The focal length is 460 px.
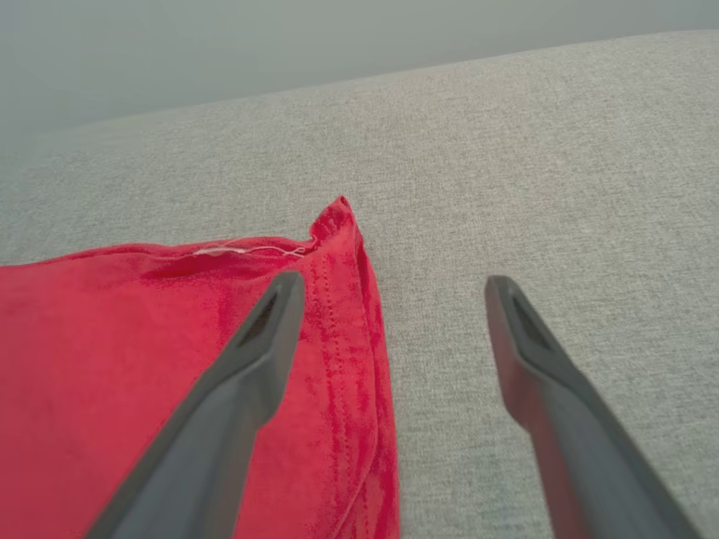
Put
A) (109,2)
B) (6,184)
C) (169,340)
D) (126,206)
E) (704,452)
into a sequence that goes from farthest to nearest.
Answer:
(109,2), (6,184), (126,206), (169,340), (704,452)

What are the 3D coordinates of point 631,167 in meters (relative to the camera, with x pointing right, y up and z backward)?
(0.143, 0.054, -0.231)

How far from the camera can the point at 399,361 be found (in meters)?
0.184

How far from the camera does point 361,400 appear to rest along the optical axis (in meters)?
0.168

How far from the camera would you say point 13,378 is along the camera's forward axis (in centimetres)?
20.8

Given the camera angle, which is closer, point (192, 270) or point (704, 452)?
point (704, 452)

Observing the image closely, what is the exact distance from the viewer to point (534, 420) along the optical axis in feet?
0.251

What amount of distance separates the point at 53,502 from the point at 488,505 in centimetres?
15.5

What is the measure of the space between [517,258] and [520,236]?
0.014 m

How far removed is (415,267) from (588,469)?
0.152 meters

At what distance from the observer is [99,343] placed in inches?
8.30

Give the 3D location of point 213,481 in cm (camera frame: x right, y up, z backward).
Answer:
(-2.0, -3.0, -6.6)

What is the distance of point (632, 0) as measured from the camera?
0.500 m

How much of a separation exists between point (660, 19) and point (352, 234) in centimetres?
56.6

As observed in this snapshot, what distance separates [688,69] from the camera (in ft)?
0.951

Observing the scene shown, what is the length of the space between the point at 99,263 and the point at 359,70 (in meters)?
0.449

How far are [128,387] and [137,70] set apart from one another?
54.4cm

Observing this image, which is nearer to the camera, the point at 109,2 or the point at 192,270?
the point at 192,270

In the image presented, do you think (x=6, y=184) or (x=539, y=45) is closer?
(x=6, y=184)

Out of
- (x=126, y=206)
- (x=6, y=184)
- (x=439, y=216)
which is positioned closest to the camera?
(x=439, y=216)

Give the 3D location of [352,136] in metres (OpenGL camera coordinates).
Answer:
(-0.005, 0.087, -0.293)

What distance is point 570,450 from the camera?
0.066 meters

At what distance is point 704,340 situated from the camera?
168 millimetres
